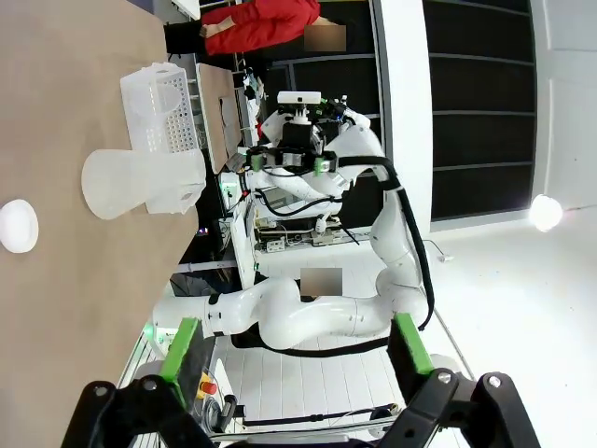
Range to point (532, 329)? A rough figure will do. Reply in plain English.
Point (532, 329) sits about 286 cm away.
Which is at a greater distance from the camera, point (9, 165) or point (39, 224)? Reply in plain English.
That's point (39, 224).
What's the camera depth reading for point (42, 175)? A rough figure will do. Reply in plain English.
Somewhere near 31 cm.
